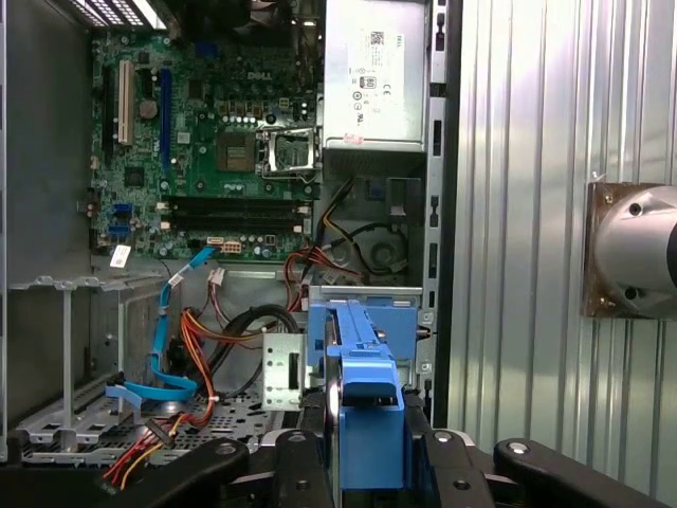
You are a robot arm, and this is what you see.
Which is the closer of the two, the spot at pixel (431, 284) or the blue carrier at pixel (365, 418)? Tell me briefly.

The blue carrier at pixel (365, 418) is the nearer one.

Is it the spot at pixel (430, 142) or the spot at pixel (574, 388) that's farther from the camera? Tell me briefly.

My answer is the spot at pixel (574, 388).

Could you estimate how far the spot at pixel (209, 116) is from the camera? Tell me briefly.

Its depth is about 46.4 centimeters.

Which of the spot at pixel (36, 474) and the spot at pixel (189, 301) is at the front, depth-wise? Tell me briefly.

I'd say the spot at pixel (36, 474).

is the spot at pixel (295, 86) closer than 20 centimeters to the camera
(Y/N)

N

